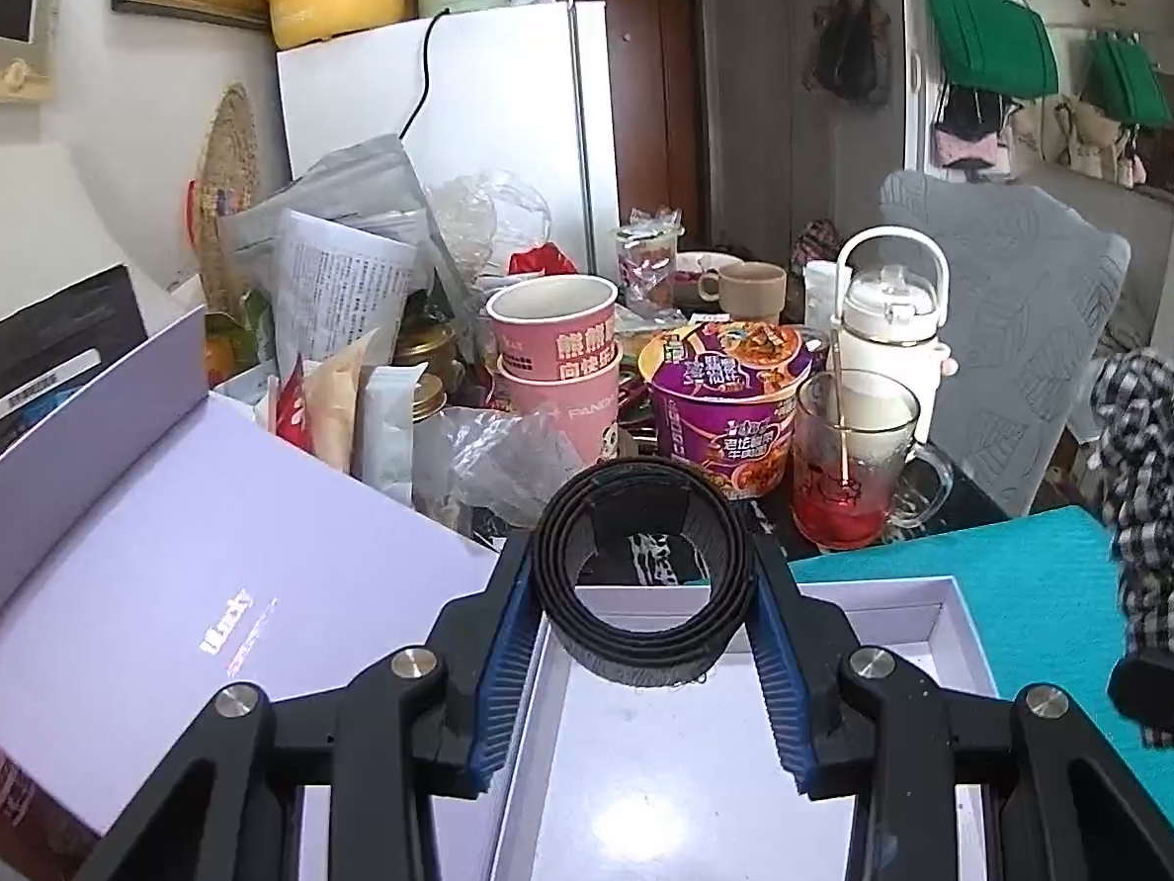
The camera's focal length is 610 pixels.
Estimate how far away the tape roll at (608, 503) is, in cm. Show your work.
True size ~ 3.9 cm
Opposite edges: (530, 572), (750, 572)
Apparent size = 750 - 530 = 220 px
Distance from the camera = focal length * true size / apparent size = 610 * 3.9 / 220 = 10.8 cm
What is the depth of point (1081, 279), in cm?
53.0
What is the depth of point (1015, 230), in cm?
65.8
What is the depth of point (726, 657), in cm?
32.3
